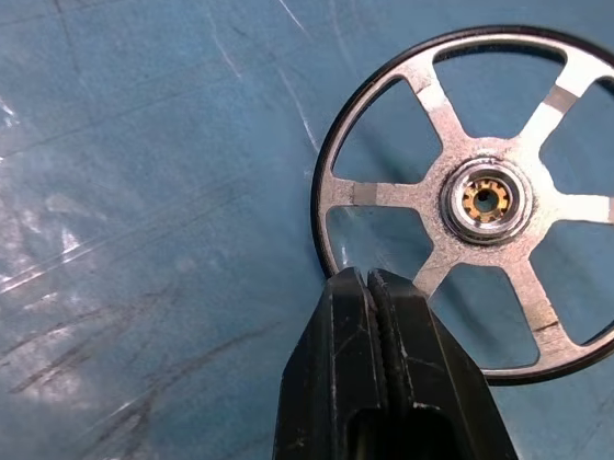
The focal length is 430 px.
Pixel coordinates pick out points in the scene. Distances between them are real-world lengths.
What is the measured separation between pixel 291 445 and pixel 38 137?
10.3cm

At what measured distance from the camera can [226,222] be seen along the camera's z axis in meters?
0.118

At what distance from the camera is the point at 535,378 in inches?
4.53

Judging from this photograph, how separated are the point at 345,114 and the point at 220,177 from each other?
0.128 feet

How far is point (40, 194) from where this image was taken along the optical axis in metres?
0.108

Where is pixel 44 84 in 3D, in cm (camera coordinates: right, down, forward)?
(-7.2, -4.0, 12.0)

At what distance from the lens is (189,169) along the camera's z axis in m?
0.122

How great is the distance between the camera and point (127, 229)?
0.364 feet

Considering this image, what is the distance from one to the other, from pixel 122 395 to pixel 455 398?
7.2cm

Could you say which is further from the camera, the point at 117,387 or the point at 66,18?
the point at 66,18

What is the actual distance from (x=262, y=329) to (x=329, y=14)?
12.1 cm

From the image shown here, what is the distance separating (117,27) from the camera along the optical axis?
13.4 cm

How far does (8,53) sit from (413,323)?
0.129m

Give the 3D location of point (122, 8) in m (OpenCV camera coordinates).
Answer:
(-0.058, -0.070, 0.138)

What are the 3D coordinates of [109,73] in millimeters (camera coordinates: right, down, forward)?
(-58, -46, 127)

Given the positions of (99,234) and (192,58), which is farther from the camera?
(192,58)

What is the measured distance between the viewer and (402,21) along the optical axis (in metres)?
0.175

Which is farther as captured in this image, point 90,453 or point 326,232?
point 326,232

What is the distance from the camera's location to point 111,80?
12.6 centimetres

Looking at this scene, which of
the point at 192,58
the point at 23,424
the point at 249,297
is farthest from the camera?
the point at 192,58

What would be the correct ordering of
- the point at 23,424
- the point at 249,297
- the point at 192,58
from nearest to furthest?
1. the point at 23,424
2. the point at 249,297
3. the point at 192,58

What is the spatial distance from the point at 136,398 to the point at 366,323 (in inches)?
2.27

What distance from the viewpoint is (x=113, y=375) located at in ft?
0.319
